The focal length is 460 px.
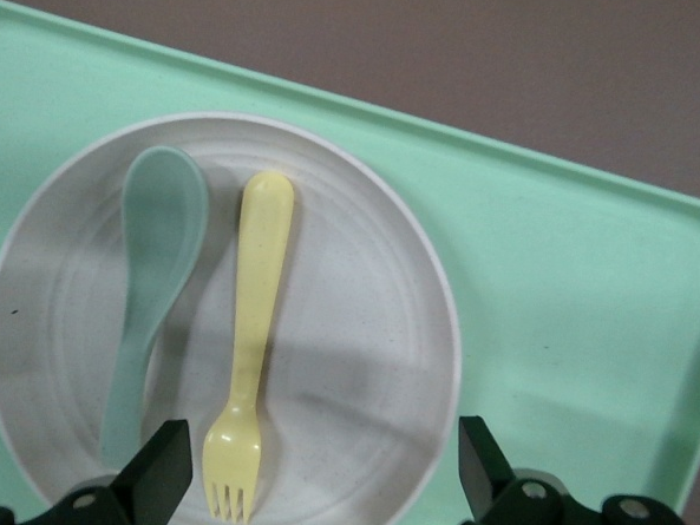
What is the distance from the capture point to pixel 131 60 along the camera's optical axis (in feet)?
0.677

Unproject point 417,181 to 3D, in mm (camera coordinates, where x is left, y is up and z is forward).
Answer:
(-29, 35, 198)

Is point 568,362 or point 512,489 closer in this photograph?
point 512,489

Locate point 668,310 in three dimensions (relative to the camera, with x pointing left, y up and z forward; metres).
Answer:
(-0.137, -0.021, 0.193)

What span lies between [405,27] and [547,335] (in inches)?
5.80

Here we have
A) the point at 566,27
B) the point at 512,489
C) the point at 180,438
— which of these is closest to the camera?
the point at 512,489

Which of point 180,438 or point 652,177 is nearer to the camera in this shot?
point 180,438

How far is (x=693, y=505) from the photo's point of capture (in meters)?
0.200

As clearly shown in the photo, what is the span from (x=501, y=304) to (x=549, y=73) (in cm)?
10.1

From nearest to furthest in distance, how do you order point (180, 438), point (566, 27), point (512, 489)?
point (512, 489) < point (180, 438) < point (566, 27)

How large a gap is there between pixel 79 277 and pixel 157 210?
0.174 ft

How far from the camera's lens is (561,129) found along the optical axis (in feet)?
0.635

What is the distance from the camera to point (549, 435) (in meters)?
0.201

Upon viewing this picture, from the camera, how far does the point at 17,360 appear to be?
20.1 cm

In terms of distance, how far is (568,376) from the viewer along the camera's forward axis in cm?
19.8

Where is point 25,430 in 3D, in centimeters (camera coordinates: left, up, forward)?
(14.3, -7.4, 20.1)

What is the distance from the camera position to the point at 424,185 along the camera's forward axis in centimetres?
19.8

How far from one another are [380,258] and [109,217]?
120 millimetres

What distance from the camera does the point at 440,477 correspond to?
0.678 ft

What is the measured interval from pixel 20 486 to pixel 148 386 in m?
0.087

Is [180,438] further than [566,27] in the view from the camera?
No

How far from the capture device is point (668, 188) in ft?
0.627

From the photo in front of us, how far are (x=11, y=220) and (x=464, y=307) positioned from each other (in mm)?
215
